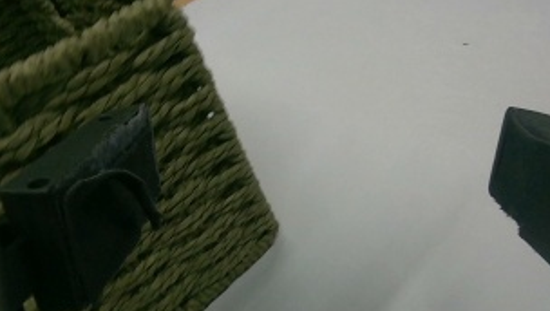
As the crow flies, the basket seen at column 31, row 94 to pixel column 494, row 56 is 25.3 centimeters.
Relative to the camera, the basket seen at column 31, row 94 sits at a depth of 10.4 centimeters.
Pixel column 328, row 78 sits 27.4 centimeters from the camera.
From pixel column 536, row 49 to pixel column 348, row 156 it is 14.6 centimeters.
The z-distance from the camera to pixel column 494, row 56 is 24.4 centimeters.
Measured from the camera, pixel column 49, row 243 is 6.9 centimeters away.
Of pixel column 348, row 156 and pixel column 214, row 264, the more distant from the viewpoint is pixel column 348, row 156.
